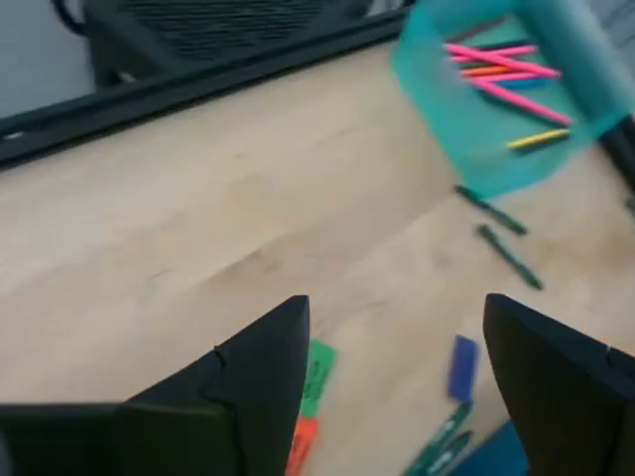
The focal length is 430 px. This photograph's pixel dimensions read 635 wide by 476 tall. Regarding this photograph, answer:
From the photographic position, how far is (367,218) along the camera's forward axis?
1.127ft

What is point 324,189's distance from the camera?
33.7 centimetres

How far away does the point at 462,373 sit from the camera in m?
0.33

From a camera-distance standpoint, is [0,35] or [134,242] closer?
[134,242]

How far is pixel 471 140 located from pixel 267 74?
0.18m

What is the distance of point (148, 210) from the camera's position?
284mm

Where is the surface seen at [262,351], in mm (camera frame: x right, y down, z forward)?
(-9, 19, 75)

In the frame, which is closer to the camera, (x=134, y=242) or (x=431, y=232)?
(x=134, y=242)

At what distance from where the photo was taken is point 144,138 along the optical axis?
297 mm

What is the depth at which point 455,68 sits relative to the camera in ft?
1.13

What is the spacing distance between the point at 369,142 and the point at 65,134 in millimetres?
219

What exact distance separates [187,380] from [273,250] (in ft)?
0.79

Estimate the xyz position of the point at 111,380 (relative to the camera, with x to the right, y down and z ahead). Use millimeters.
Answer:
(-114, 79, 249)

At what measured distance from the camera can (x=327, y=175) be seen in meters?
0.34

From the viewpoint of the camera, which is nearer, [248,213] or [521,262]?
[248,213]

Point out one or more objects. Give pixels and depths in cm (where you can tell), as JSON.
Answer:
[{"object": "green eraser", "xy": [318, 374], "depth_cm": 28.7}, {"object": "blue-violet eraser", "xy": [465, 366], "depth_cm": 33.1}, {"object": "orange eraser", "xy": [298, 447]}]

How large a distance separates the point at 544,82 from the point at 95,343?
20.44 inches

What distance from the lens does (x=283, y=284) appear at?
0.989ft
